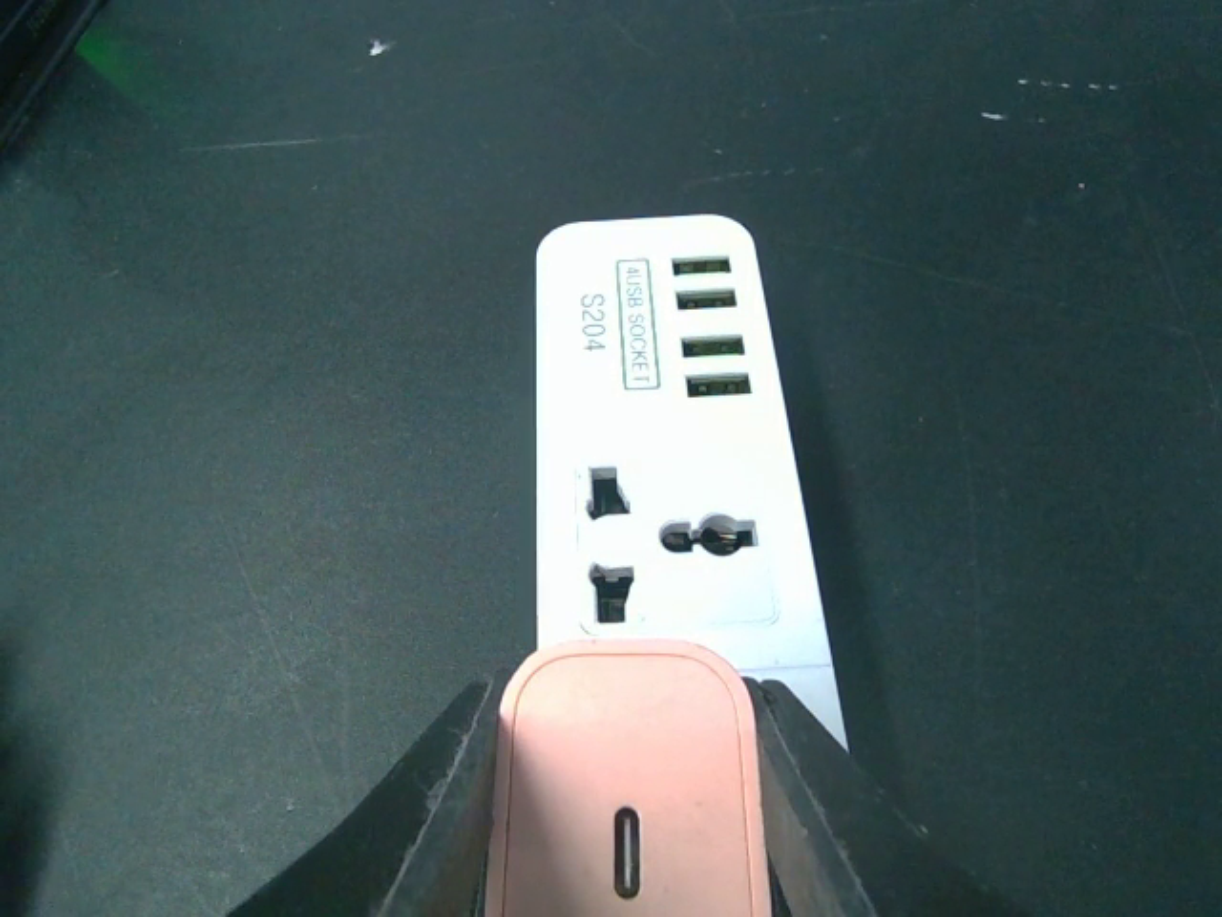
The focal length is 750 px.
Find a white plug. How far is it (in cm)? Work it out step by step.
Position in the image: (673, 516)
Edge pixels: (539, 513), (795, 467)
Span in pixels = √((795 − 539)² + (513 − 467)²) = 260 px
True span ≈ 4.9 cm
Distance from the camera = focal length × true span ÷ span in pixels = 750 × 4.9 ÷ 260 = 14.1 cm
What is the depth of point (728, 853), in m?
0.08
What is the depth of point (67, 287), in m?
0.21
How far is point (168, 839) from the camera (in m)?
0.14
